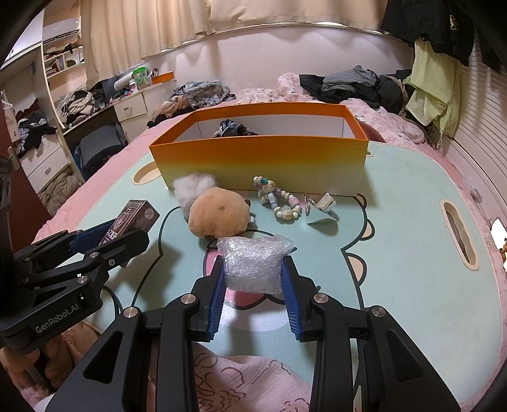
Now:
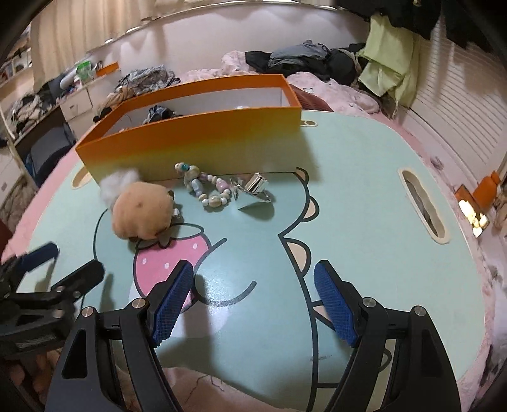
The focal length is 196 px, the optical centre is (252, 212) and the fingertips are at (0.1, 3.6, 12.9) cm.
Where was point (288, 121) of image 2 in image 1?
[356, 152]
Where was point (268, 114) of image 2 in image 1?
[339, 144]
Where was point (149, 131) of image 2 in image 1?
[226, 144]
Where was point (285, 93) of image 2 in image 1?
[349, 124]
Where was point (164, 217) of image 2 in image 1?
[243, 222]
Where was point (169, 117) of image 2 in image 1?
[245, 133]
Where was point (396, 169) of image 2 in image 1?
[439, 201]
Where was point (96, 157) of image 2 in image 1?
[169, 159]
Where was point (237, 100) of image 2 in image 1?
[303, 125]
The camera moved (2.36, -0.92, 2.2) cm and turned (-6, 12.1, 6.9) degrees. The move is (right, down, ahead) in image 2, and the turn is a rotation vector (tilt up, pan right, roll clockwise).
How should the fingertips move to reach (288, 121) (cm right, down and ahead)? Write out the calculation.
In image 1: (356, 152)
Lens distortion: too large to triangulate
Estimated depth ≈ 13.6 cm
Right of the camera ≈ 2.8 cm
Down from the camera ≈ -6.9 cm
From the fingertips = (right, down, depth) − fingertips = (2.8, -6.9, 13.6) − (0.1, 3.6, 12.9) = (2.7, -10.5, 0.7) cm
Would closing now pinch that exact spot? no
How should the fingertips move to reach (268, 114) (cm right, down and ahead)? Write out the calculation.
In image 1: (339, 144)
Lens distortion: too large to triangulate
Estimated depth ≈ 13.1 cm
Right of the camera ≈ 1.2 cm
Down from the camera ≈ -7.2 cm
From the fingertips = (right, down, depth) − fingertips = (1.2, -7.2, 13.1) − (0.1, 3.6, 12.9) = (1.1, -10.8, 0.2) cm
Would closing now pinch that exact spot? no
